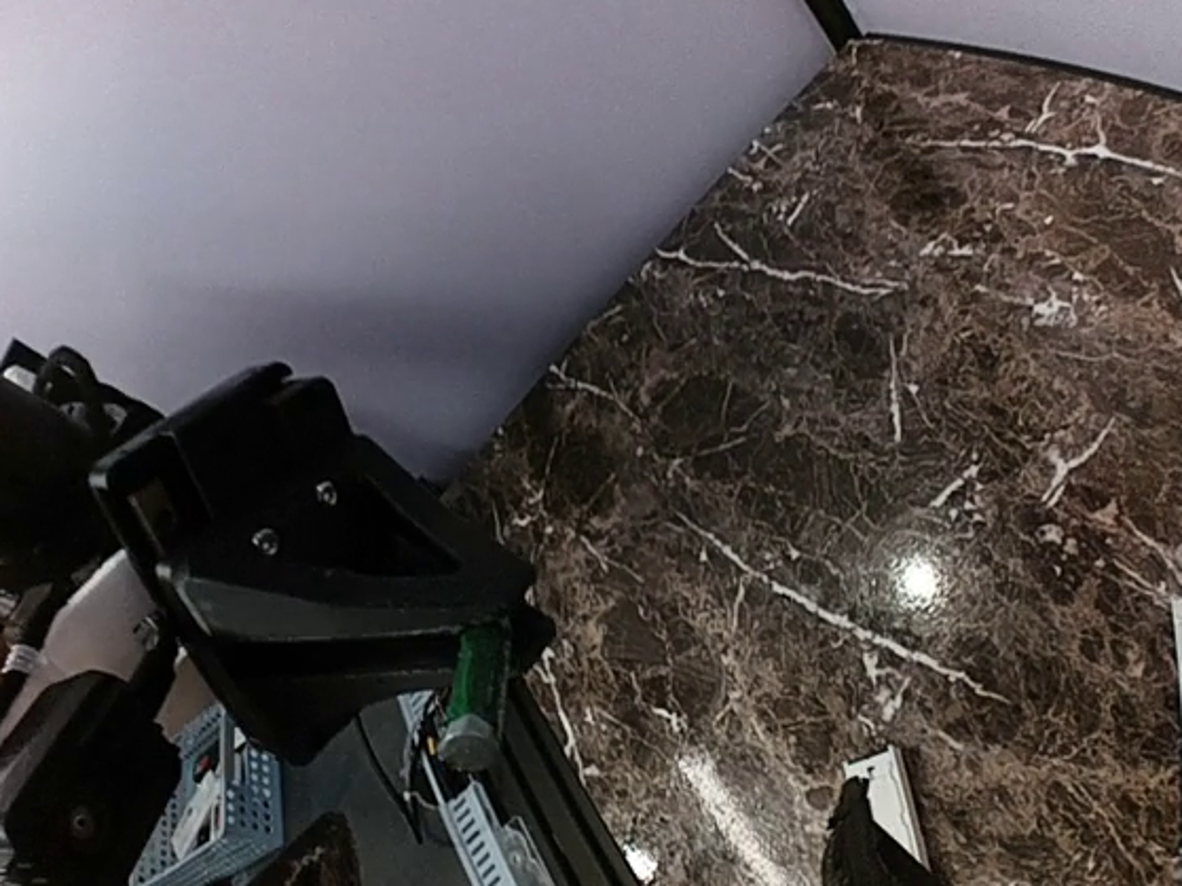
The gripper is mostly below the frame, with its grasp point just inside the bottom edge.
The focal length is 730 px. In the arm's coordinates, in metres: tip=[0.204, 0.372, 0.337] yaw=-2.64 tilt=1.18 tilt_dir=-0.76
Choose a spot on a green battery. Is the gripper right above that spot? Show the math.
Green battery: at (468, 747)
Where the gripper would land: (961, 880)
Gap right in the picture ≈ -0.023 m
Gap up in the picture ≈ 0.020 m
Picture right, in the arm's axes = (cos(yaw), sin(yaw)) = (cos(-2.64), sin(-2.64)) = (-0.877, -0.481)
Picture up, in the arm's axes = (-sin(yaw), cos(yaw)) = (0.481, -0.877)
Move = gap right × picture right + gap up × picture up = -0.023 × (-0.877, -0.481) + 0.020 × (0.481, -0.877) = (0.030, -0.006) m
Goal = tip + move = (0.204, 0.372) + (0.030, -0.006) = (0.234, 0.366) m
Length of the move = √(0.030² + (-0.006)²) = 0.031 m
Lined up (within 0.02 m)? 0.031 ≥ 0.02, so no
